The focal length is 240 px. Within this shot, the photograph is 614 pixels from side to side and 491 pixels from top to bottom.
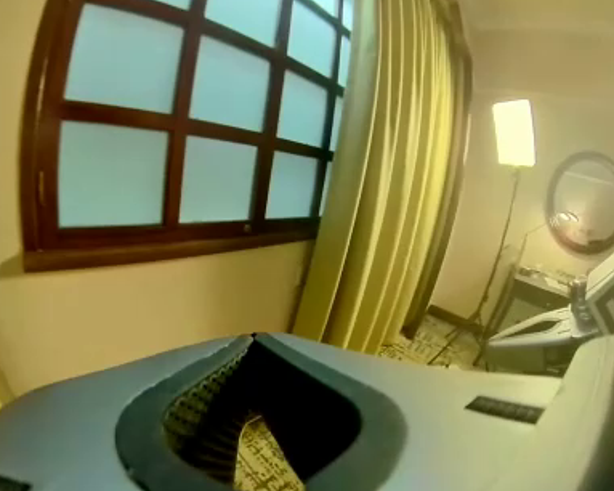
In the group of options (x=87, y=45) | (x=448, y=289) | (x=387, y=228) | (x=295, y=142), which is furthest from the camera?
(x=448, y=289)

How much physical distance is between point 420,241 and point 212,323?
136.1cm

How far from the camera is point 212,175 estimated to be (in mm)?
569

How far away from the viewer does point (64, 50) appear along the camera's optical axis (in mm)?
217

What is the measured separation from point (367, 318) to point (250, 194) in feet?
2.780

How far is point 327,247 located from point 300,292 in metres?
0.264

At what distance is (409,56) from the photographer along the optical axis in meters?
0.886

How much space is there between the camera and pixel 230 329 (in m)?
0.784

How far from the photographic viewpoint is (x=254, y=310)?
83.8 centimetres

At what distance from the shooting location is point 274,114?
64.6cm

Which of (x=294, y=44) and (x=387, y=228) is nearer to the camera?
(x=294, y=44)

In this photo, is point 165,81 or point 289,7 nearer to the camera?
point 165,81

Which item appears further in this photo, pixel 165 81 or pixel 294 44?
pixel 294 44

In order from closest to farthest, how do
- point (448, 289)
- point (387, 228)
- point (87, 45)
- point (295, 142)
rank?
point (87, 45) < point (295, 142) < point (387, 228) < point (448, 289)

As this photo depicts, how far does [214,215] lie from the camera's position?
613 millimetres

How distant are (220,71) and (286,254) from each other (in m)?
0.617

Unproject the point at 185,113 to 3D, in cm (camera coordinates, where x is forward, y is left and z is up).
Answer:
(45.3, 27.2, 30.3)

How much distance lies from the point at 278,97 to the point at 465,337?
224.1 centimetres

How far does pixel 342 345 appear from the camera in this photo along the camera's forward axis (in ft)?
3.286

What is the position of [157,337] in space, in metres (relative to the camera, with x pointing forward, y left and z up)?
(0.588, 0.407, -0.275)

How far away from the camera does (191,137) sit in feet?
1.607

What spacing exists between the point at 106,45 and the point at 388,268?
49.43 inches

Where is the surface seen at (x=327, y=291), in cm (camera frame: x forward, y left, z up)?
(88.1, -7.6, -16.4)
